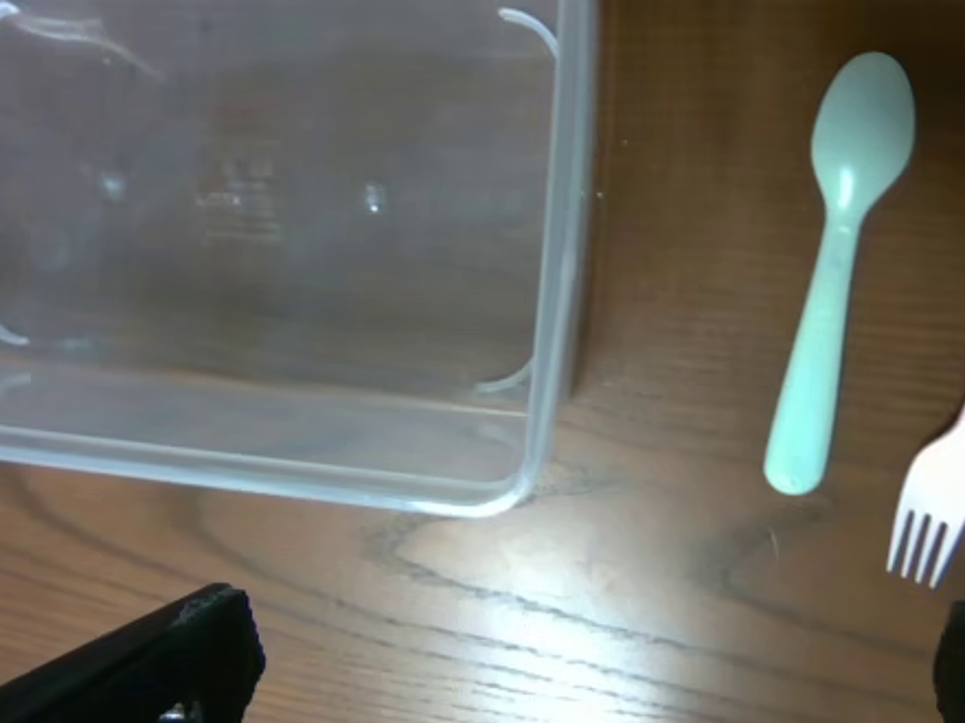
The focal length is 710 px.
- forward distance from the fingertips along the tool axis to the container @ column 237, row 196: 22.6 centimeters
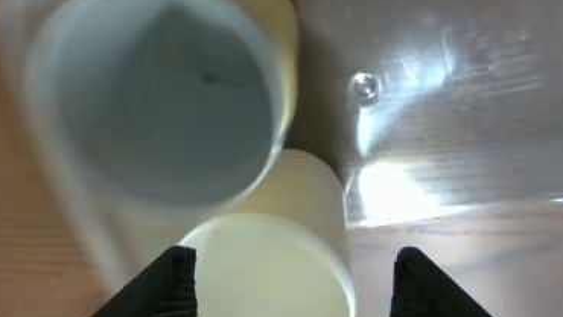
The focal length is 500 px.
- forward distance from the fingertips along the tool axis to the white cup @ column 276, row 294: 6.5 centimeters
